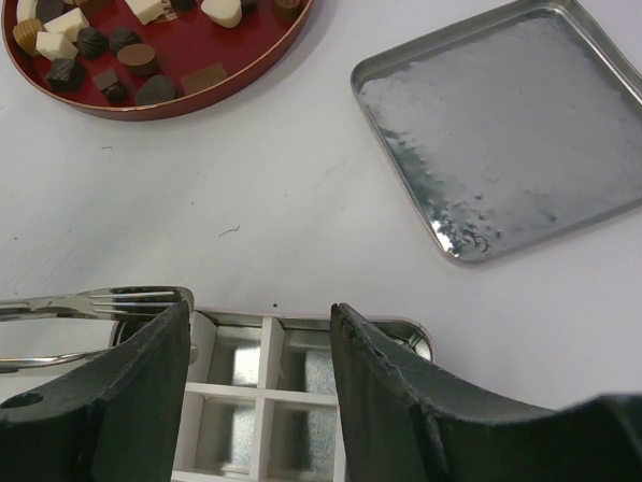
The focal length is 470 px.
- To push the red plate near (194,43) out of the shot without it ever being centred, should the camera turn right or left?
- Right.
- Starting from the centre of the picture, which direction leads away from the red plate near (194,43), right or left?
- Right.
